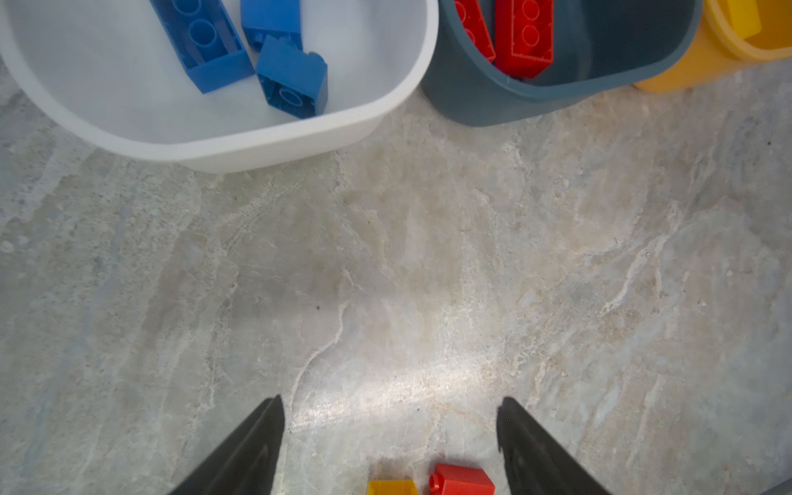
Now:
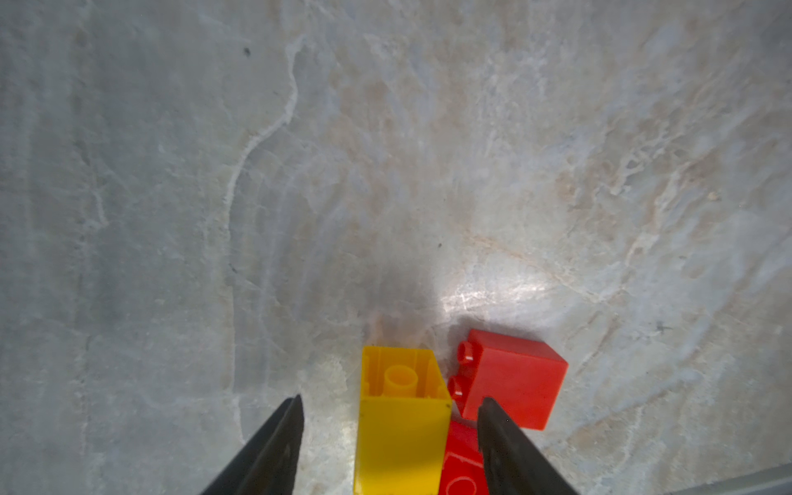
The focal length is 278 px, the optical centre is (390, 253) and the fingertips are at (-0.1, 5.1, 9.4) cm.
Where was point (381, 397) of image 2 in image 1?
out of view
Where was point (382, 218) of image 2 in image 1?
[385, 395]
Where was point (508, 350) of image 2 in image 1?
[459, 480]
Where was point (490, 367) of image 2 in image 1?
[449, 492]
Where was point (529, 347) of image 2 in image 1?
[473, 475]
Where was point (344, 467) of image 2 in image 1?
out of view
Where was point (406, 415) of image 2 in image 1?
out of view
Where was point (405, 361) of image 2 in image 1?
[396, 490]
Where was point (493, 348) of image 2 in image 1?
[450, 479]
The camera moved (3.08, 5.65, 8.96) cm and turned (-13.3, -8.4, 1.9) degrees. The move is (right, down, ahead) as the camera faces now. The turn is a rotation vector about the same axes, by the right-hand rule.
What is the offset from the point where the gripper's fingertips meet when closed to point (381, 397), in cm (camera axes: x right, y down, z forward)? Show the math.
Match in image 1: out of view, so can't triangulate
Depth ≈ 9.4 cm
Right of the camera ≈ -0.3 cm
Down from the camera ≈ 4.6 cm
From the fingertips = (right, down, depth) − fingertips = (-0.3, 4.6, 9.4) − (-0.1, 5.1, 9.4) = (-0.2, -0.5, 0.0) cm
Is that point where the fingertips would close? yes
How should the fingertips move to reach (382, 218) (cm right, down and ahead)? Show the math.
Match in image 1: (385, 395)
Lens distortion: small, but non-square pixels can throw off triangulation
Depth ≈ 11.2 cm
Right of the camera = (x − centre x) × depth ÷ focal length = (382 − 390) × 11.2 ÷ 278 = -0.3 cm
Down from the camera = (y − centre y) × depth ÷ focal length = (218 − 253) × 11.2 ÷ 278 = -1.4 cm
From the fingertips = (right, down, depth) − fingertips = (-0.3, -1.4, 11.2) − (-0.1, 5.1, 9.4) = (-0.2, -6.5, 1.8) cm
Is that point where the fingertips would close? no
